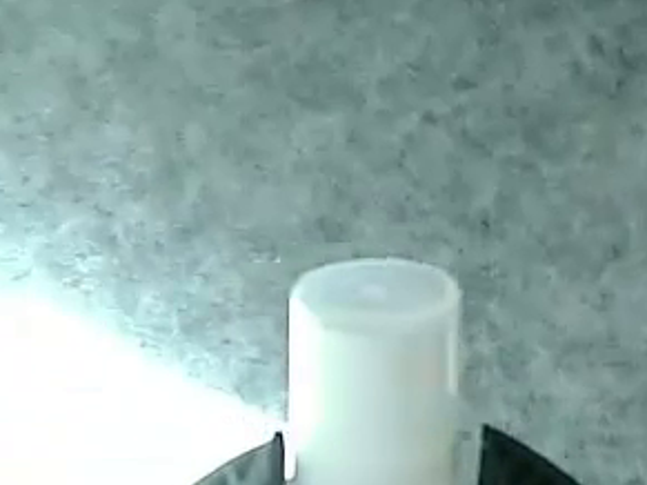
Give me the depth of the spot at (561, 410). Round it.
23 centimeters
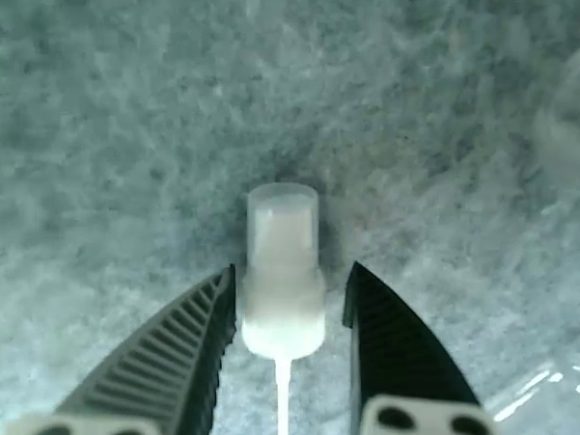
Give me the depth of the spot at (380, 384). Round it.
9 centimeters
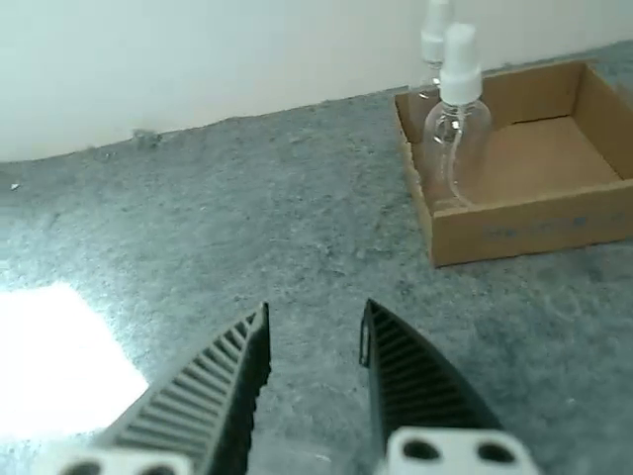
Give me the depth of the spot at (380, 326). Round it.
12 centimeters
